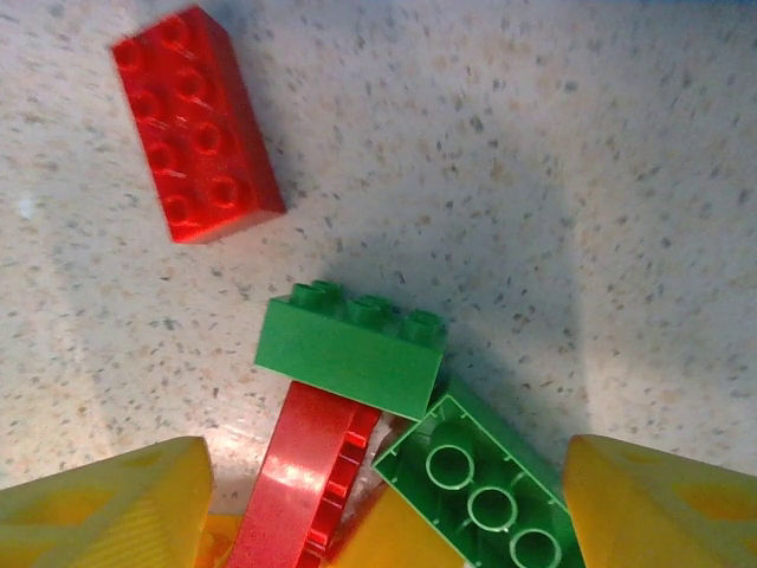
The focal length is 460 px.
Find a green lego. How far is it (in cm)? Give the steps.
Pixel: (356, 349)
Edge pixels: (265, 318), (437, 371)
Apparent size = √((437 − 265)² + (371 − 318)²) = 180 px
True size ≈ 4.7 cm
Depth = focal length × true size / apparent size = 460 × 4.7 / 180 = 12.0 cm
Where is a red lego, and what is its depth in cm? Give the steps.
Pixel: (204, 144)
Edge pixels: (142, 142), (251, 106)
Apparent size = √((251 − 142)² + (142 − 106)²) = 115 px
True size ≈ 3.5 cm
Depth = focal length × true size / apparent size = 460 × 3.5 / 115 = 14.0 cm
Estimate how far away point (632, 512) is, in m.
0.070
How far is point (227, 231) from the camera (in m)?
0.150
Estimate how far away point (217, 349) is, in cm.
16.2
